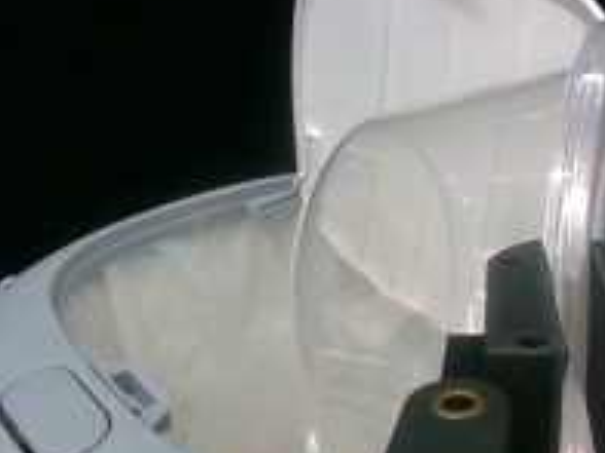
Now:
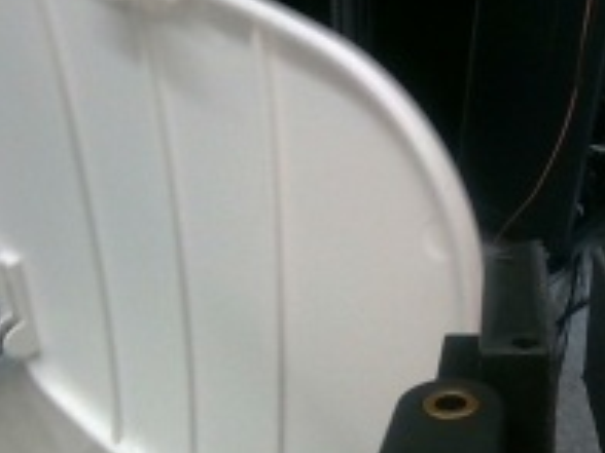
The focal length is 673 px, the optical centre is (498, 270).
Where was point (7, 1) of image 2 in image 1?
out of view
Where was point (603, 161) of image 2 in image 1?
out of view
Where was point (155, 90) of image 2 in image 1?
[451, 15]
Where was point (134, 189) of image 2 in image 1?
[419, 79]
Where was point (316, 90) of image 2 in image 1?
[552, 9]
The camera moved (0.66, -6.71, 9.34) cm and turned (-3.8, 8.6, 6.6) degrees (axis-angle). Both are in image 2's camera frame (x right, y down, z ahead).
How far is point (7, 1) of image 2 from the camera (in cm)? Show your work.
Match in image 1: out of view, so can't triangulate
Estimated depth: about 14.6 cm
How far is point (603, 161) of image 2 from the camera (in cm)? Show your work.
Match in image 1: out of view, so can't triangulate
Estimated depth: about 176.0 cm
